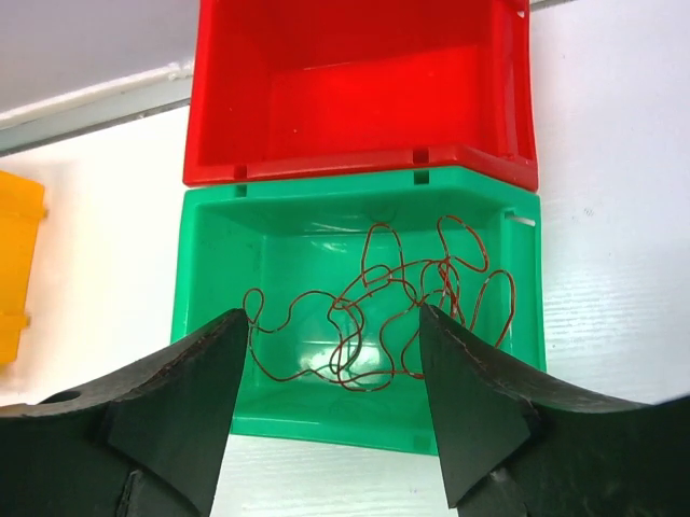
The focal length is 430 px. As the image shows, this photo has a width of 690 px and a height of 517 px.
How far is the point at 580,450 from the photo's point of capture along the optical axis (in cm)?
5.0

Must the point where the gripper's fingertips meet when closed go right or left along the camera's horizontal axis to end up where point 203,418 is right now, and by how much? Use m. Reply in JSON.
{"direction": "left", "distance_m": 0.030}

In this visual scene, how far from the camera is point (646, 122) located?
0.787ft

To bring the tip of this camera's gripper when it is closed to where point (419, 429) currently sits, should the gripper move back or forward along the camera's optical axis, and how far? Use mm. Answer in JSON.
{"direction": "forward", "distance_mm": 24}

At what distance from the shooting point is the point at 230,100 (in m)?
0.25

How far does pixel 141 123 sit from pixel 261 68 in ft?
0.39

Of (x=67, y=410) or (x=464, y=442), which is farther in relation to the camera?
(x=464, y=442)

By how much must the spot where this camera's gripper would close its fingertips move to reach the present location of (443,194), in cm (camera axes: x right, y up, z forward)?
(5.0, 5.1, 5.0)

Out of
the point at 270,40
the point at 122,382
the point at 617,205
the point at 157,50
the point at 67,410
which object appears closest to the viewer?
the point at 67,410

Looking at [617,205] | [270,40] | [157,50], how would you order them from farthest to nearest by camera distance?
[157,50]
[270,40]
[617,205]

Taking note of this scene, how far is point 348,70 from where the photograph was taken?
0.29 meters

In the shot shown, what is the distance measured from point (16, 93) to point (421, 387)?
411mm

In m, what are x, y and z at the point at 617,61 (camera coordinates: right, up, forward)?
(0.160, 0.118, 0.249)

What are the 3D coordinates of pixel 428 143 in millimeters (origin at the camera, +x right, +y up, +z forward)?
(52, 75, 272)

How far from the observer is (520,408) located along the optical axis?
0.06 meters

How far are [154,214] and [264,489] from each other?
209 mm

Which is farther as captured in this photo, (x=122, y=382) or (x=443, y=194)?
(x=443, y=194)

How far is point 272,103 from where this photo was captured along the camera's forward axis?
11.96 inches

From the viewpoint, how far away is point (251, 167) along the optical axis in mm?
213

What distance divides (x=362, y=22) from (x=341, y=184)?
4.98 inches

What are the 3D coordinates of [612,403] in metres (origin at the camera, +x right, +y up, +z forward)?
(0.041, -0.022, 0.065)

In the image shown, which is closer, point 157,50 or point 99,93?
point 157,50

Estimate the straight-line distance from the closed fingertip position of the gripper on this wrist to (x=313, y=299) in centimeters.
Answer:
12.7

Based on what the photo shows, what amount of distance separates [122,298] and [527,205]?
284 mm

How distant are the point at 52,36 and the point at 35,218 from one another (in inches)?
5.45

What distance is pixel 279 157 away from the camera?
0.975 feet

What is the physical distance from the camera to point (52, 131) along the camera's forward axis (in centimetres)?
37.5
